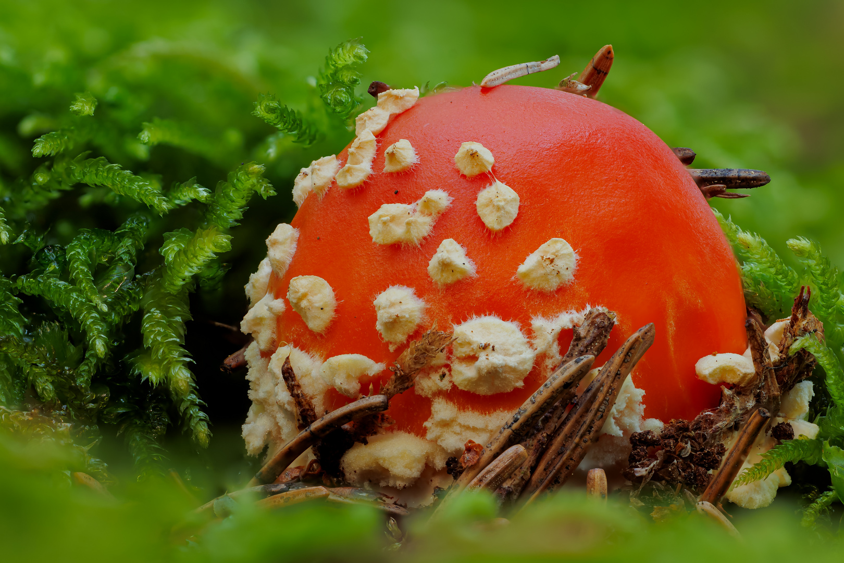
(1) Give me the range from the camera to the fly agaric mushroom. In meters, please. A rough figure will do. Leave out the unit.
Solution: 0.08
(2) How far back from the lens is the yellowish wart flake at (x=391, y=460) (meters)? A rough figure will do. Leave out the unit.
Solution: 0.08
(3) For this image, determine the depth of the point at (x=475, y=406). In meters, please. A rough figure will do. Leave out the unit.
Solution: 0.08
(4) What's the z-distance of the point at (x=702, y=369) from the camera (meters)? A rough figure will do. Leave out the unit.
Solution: 0.08
